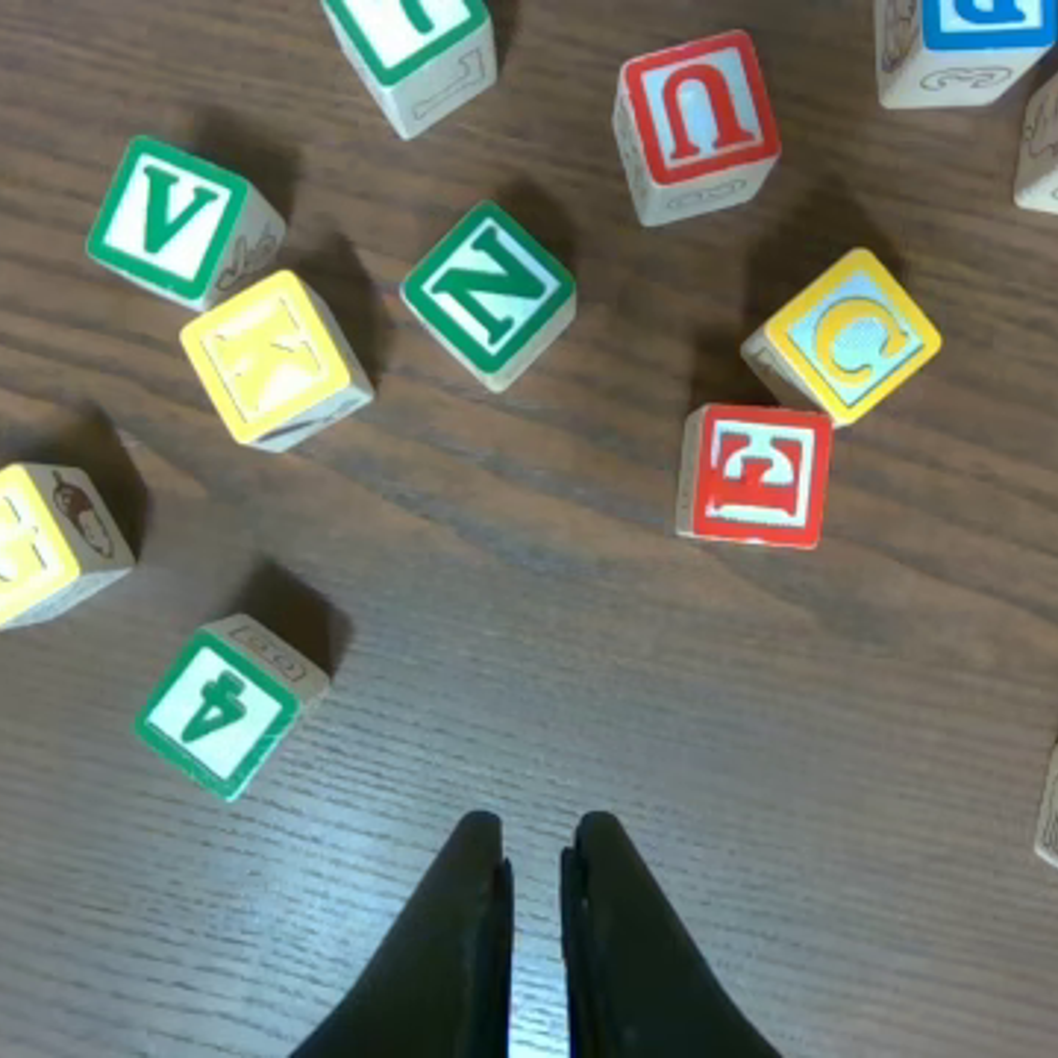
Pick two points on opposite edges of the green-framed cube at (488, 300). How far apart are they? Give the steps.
Physical size ≈ 3.1 cm
Edge pixels: (445, 344), (543, 247)
Size in the image = √((543 - 445)² + (344 - 247)²) = 138 px
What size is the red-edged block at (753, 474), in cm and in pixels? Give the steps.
Physical size ≈ 3.2 cm
Edge pixels: (683, 468), (826, 482)
Size in the image = √((826 - 683)² + (482 - 468)²) = 144 px
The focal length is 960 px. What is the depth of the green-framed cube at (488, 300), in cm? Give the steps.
Distance from the camera = focal length · physical size / size in the image = 960 · 3.1 / 138 = 21.6 cm
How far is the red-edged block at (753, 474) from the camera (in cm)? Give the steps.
Distance from the camera = focal length · physical size / size in the image = 960 · 3.2 / 144 = 21.3 cm
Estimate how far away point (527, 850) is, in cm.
24.5
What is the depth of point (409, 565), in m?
0.245
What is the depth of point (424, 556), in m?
0.245
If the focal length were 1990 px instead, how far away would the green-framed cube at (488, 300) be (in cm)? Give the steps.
Distance from the camera = focal length · physical size / size in the image = 1990 · 3.1 / 138 = 44.7 cm
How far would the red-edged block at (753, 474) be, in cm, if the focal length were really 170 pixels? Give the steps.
Distance from the camera = focal length · physical size / size in the image = 170 · 3.2 / 144 = 3.8 cm
